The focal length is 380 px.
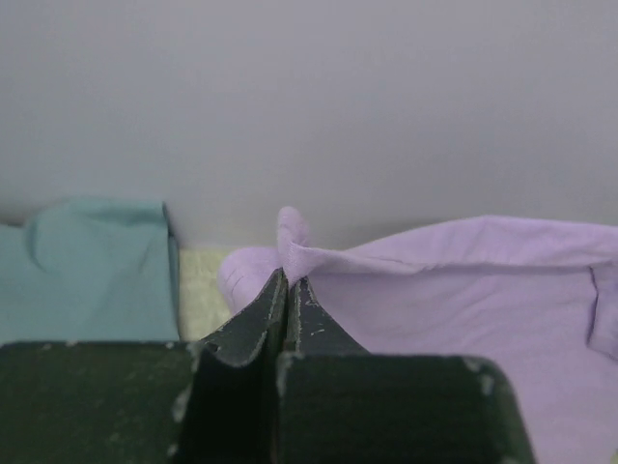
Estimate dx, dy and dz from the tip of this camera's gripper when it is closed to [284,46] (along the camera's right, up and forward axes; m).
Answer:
(-0.013, 0.173, 0.162)

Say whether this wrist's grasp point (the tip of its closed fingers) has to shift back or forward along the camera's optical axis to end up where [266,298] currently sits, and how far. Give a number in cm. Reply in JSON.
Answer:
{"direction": "back", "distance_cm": 3.8}

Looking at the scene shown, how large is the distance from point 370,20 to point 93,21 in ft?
0.703

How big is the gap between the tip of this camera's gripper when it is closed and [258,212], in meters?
0.387

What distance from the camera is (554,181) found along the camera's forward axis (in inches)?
19.28

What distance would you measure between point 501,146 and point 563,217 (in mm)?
236

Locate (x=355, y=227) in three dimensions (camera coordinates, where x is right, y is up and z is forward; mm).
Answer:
(72, 10, 571)

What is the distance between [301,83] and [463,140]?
0.195m

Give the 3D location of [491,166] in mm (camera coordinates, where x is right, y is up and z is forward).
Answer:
(225, 83, 459)

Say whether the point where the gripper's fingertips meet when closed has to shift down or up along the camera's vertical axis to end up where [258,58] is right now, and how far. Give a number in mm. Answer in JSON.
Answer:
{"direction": "up", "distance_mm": 168}

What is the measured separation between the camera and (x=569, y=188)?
50.4cm

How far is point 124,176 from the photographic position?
451mm

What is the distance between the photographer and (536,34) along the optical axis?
1.010 ft

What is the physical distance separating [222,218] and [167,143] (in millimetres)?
156

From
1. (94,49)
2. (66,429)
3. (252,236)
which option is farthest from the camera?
(252,236)

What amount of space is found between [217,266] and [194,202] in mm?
125

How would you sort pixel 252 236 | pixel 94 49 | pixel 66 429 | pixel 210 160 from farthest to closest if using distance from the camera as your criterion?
pixel 252 236
pixel 210 160
pixel 94 49
pixel 66 429

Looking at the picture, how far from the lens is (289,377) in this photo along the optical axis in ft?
0.104

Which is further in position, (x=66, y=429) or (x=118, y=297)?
(x=118, y=297)

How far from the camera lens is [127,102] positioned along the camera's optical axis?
35.7 cm

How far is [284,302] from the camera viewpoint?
0.362 ft

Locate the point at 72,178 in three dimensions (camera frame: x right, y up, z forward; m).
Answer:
(-0.283, 0.068, 0.451)

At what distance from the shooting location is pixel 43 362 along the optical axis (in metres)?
0.032

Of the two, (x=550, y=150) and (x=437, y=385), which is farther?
(x=550, y=150)

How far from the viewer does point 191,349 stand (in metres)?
0.035

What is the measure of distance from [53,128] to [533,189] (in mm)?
578

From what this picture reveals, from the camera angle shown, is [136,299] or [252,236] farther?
[252,236]
